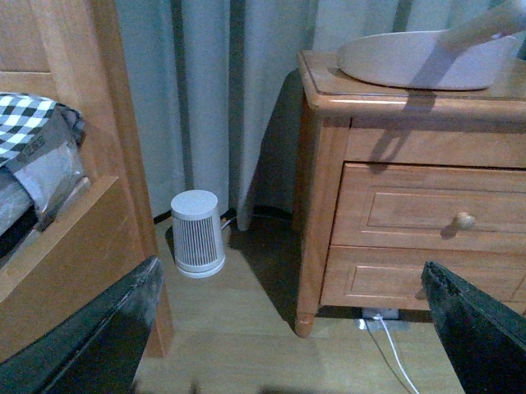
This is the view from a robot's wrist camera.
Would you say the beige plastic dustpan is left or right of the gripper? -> right
